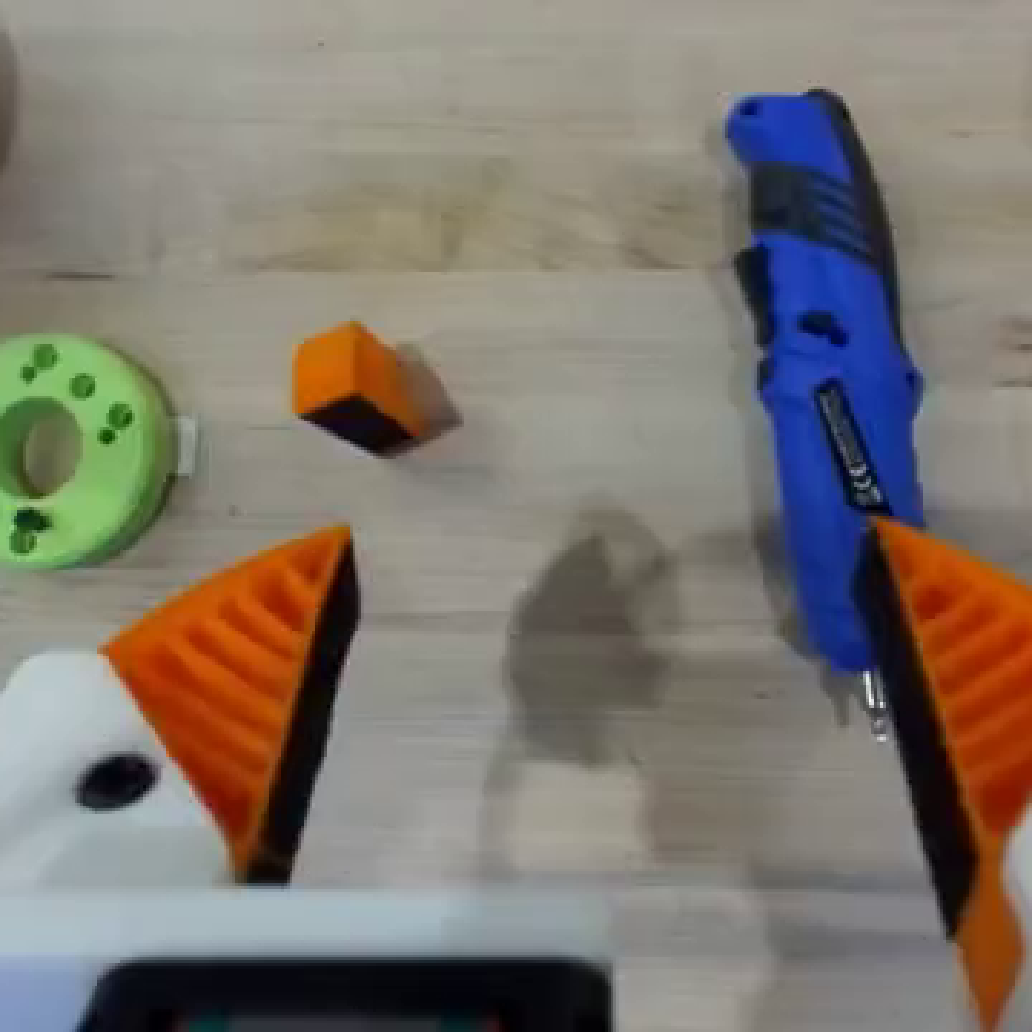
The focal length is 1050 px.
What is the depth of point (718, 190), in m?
0.40
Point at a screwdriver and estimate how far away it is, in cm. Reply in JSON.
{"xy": [824, 359], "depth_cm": 35.1}
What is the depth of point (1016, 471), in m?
0.38
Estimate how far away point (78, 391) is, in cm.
39.3
